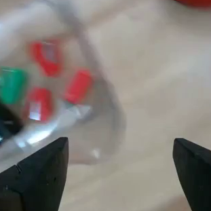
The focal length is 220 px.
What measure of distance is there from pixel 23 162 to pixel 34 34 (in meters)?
0.200

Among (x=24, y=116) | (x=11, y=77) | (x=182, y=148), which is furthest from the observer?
(x=24, y=116)

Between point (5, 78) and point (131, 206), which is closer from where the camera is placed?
point (5, 78)

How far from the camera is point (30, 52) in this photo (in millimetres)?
247

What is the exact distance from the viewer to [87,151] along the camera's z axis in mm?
264

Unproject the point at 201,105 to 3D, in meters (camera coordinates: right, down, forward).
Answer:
(0.109, 0.000, 0.251)

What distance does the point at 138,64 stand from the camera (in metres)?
0.246

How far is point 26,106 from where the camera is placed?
0.836 ft

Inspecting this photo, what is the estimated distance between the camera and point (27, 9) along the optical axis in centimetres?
23.9

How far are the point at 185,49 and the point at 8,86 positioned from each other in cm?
19.5

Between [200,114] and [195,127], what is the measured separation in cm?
1.7

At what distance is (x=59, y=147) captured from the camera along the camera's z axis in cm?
9.1

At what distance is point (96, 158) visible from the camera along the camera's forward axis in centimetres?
26.5

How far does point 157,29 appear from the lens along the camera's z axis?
0.240 m

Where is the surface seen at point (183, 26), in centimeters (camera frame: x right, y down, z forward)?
(8.3, -8.5, 23.8)

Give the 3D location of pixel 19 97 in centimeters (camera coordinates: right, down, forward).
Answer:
(-9.9, -0.9, 25.2)

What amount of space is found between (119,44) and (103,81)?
43mm

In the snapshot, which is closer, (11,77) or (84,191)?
(11,77)

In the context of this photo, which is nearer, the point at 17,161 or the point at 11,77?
the point at 11,77

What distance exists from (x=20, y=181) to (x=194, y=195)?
0.218ft

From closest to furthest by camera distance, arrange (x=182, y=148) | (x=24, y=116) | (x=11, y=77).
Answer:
(x=182, y=148) < (x=11, y=77) < (x=24, y=116)

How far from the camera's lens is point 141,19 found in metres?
0.238

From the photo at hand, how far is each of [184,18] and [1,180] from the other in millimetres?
237
